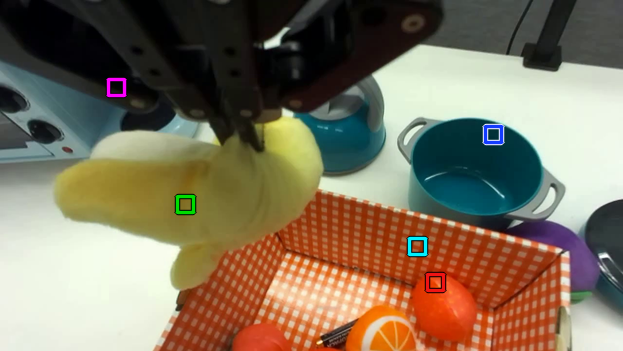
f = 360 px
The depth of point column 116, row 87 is 112 mm.
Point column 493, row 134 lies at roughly 359 mm from the camera.
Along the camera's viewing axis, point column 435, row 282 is 299 mm out.
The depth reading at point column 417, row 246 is 308 mm.
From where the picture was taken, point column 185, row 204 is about 147 mm away.
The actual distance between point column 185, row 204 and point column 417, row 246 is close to 222 mm.
